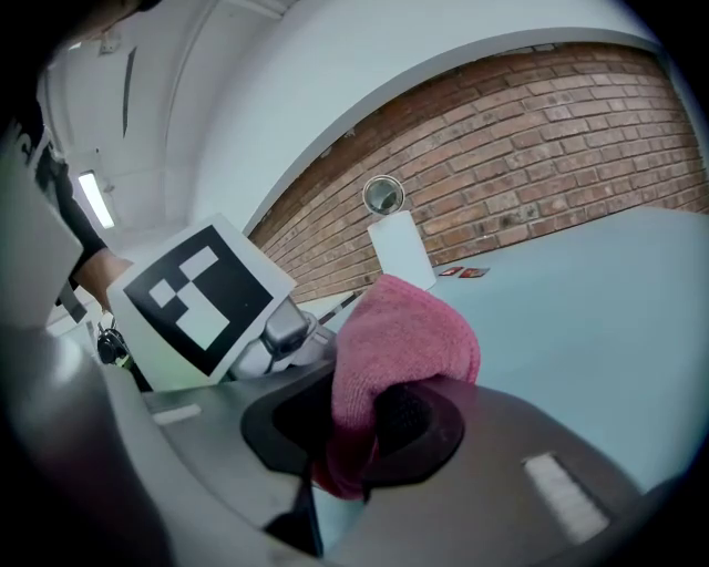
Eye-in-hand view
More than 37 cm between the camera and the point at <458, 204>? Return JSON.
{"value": true}
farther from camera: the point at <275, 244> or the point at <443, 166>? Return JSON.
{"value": "point at <275, 244>"}
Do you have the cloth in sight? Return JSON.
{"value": true}
